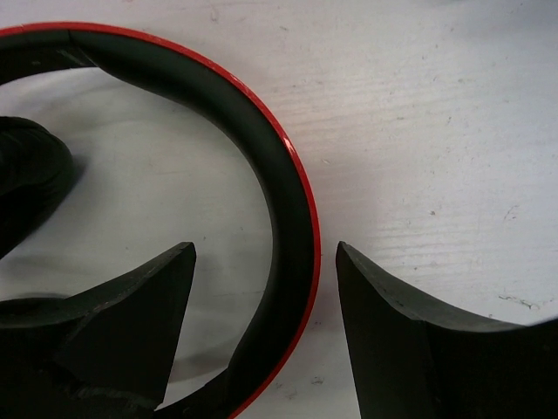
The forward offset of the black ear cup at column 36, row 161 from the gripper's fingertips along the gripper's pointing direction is 1.2cm.
